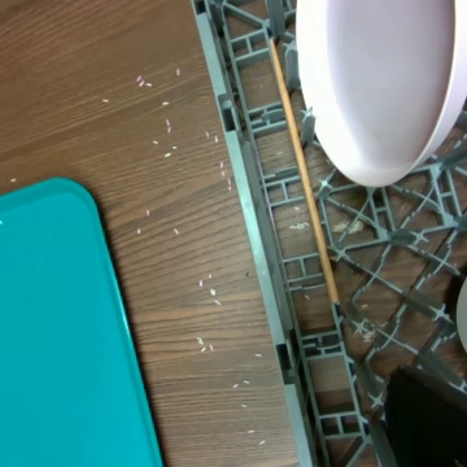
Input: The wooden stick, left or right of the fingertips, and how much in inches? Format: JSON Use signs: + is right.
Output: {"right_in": 3.1}
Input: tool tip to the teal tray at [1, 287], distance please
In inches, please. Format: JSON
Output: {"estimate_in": 17.4}
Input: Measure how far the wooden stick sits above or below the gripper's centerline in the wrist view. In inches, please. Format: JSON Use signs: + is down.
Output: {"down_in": -2.6}
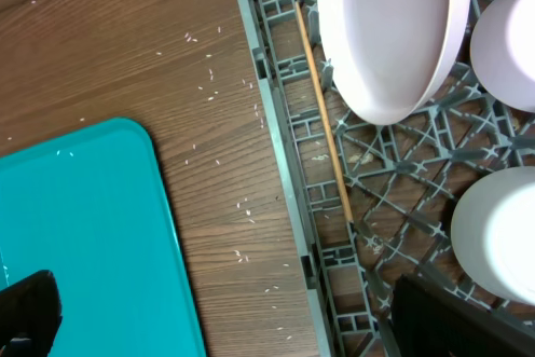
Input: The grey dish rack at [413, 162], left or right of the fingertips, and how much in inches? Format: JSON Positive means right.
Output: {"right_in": 7.6}
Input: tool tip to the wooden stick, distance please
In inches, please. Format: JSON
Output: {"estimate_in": 13.8}
